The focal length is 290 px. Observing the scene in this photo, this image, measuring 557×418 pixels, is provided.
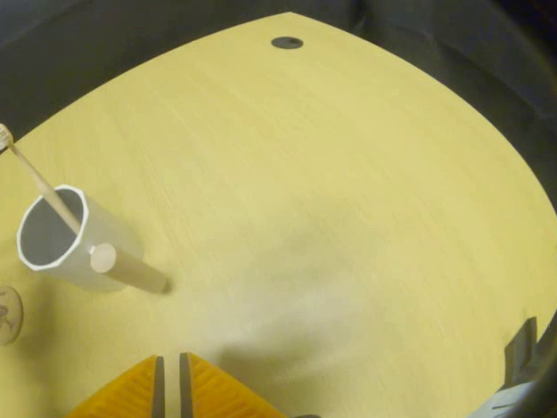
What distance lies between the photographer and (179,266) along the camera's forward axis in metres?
0.25

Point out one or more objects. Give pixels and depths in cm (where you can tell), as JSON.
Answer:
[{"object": "coaster", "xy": [3, 314], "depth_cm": 21.3}, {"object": "cup", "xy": [66, 246]}, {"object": "toothbrush", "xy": [30, 170]}]

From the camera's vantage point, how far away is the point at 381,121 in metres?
0.34

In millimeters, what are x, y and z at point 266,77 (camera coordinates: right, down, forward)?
(2, -214, 392)

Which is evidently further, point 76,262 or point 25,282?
point 25,282

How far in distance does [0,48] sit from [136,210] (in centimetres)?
46.3

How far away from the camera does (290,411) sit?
0.19 metres

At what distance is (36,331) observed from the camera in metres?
0.21

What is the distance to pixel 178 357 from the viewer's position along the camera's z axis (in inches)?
8.20

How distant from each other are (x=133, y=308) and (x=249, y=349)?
11.7cm

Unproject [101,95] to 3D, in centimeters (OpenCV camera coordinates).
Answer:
(-28.1, -24.0, 41.3)

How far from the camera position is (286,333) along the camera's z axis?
0.726 ft

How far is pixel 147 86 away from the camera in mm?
407

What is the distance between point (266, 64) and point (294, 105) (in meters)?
0.12

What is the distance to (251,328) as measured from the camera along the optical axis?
0.733ft

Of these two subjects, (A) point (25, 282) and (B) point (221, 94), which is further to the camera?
(B) point (221, 94)

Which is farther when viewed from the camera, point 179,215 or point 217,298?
point 179,215

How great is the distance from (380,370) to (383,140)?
258 millimetres
